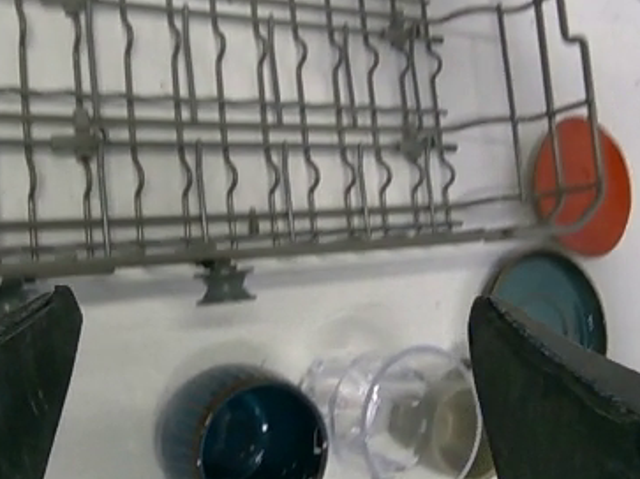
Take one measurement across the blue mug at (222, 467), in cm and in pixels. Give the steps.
Physical size ~ 8.7 cm
Opposite edges: (166, 472), (327, 459)
Apparent size = sqrt((327 - 166)**2 + (472 - 459)**2) = 162 px
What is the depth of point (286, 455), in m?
0.395
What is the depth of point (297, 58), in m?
0.458
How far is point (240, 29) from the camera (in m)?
0.440
